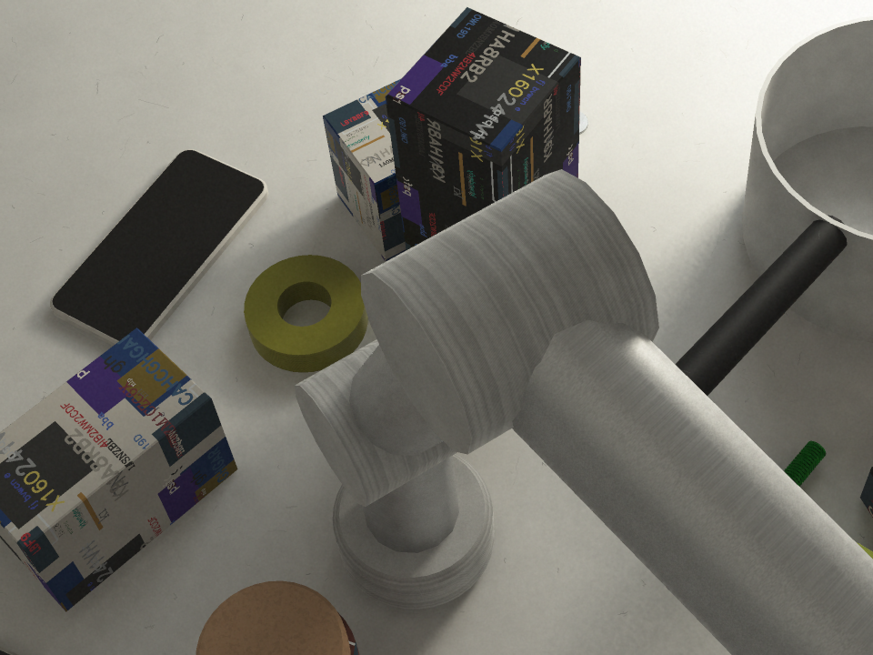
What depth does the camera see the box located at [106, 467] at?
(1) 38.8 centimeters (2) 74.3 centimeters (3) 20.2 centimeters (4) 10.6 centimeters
2
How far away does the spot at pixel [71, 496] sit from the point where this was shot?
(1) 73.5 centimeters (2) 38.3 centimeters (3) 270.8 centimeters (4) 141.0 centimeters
1
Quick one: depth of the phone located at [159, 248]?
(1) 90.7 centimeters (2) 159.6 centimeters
1
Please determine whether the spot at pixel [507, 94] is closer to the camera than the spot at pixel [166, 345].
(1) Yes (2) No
1
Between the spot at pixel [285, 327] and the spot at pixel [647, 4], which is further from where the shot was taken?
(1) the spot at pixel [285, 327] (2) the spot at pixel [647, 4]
2
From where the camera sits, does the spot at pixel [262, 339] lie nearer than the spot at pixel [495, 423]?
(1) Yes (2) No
2
